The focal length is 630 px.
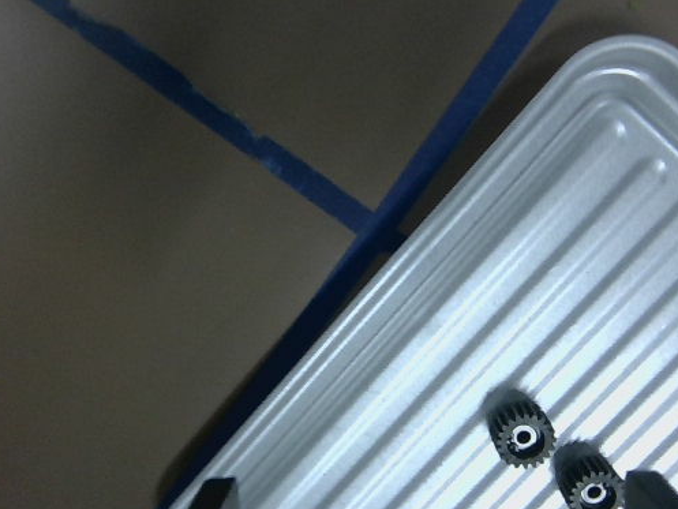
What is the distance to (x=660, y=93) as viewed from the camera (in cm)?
21.0

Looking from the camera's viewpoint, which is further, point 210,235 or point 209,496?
point 210,235

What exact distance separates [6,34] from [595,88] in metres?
0.204

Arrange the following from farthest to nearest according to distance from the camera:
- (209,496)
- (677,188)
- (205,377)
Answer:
(205,377), (677,188), (209,496)

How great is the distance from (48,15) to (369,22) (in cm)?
11.0

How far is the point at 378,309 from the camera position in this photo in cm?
22.9

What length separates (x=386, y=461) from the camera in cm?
23.9

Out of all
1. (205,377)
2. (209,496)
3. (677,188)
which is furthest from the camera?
(205,377)

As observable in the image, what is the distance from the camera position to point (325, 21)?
0.717ft

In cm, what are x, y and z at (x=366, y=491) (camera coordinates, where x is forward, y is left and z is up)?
(24.1, -1.0, -9.1)

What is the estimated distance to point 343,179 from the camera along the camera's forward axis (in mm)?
226

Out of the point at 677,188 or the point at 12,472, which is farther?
the point at 12,472

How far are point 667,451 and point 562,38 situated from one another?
15.6 cm

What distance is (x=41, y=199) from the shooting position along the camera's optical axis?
23.5 cm

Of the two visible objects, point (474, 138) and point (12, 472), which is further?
point (12, 472)

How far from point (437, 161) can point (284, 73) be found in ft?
0.201

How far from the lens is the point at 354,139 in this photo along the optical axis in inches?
8.81

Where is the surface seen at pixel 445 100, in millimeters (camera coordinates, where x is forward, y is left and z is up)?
(220, -37, 54)

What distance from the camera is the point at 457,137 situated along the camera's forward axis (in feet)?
0.725

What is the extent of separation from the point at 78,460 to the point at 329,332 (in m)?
0.113

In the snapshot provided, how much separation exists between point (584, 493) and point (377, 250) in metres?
0.117

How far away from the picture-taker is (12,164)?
0.768 ft

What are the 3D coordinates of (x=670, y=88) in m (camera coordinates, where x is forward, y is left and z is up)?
(0.208, -0.112, 0.056)
